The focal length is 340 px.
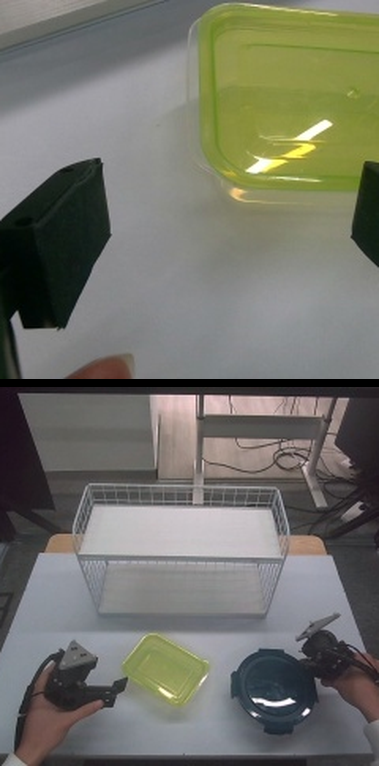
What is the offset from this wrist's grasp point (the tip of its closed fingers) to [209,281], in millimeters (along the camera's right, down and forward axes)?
(-7, 38, 51)

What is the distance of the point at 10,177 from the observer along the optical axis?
0.180m

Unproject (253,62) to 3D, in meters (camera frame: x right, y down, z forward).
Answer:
(0.034, -0.067, 0.178)

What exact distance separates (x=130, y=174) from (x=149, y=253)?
0.045m

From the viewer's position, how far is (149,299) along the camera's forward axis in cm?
15.8

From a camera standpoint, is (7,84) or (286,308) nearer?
(286,308)

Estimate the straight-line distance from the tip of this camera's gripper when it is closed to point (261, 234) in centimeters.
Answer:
7.0

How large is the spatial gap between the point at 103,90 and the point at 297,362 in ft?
0.593

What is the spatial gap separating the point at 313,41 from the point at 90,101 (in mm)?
131

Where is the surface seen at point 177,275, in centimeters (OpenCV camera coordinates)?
(-0.5, 4.1, 16.3)

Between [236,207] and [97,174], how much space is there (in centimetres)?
10.0

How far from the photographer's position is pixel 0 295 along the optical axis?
6.2 cm

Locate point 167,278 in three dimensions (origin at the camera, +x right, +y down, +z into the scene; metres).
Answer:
(-0.010, 0.042, 0.162)

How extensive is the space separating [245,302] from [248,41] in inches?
5.16

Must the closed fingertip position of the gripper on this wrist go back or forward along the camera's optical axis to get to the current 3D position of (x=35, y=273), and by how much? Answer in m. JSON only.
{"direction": "back", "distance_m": 0.038}

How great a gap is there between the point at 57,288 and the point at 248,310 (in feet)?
0.342

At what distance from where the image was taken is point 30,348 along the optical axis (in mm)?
145

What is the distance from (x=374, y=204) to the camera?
9.4 centimetres

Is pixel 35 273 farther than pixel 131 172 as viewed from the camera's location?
No

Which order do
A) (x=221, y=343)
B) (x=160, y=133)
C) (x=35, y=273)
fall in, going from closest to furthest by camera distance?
(x=35, y=273) < (x=221, y=343) < (x=160, y=133)

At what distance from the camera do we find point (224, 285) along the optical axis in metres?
0.163

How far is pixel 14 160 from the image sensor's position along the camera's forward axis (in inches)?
7.29

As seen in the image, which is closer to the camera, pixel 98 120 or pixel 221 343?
pixel 221 343

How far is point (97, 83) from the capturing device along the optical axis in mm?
213

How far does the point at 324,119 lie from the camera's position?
0.672 ft

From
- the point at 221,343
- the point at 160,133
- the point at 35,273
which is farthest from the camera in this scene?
the point at 160,133

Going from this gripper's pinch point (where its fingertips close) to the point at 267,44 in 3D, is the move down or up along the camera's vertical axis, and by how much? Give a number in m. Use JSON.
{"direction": "up", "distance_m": 0.083}
